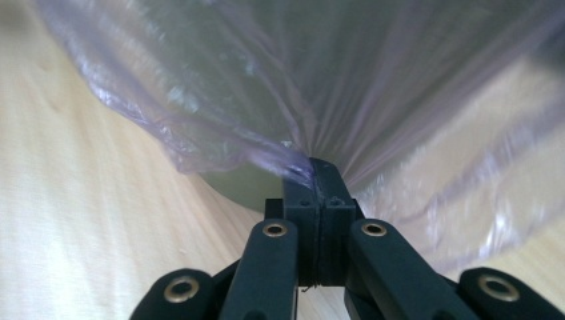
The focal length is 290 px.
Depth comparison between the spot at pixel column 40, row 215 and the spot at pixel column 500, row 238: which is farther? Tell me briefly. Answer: It's the spot at pixel column 500, row 238.
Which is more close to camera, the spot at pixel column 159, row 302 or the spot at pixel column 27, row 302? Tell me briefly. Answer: The spot at pixel column 159, row 302, by the look of it.
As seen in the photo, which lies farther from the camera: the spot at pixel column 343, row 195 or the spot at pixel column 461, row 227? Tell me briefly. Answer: The more distant is the spot at pixel column 461, row 227.
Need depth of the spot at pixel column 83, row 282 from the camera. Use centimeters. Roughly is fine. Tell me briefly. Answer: About 13 cm.
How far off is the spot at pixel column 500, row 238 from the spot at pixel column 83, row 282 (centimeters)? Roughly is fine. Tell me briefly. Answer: Estimated: 24 cm.
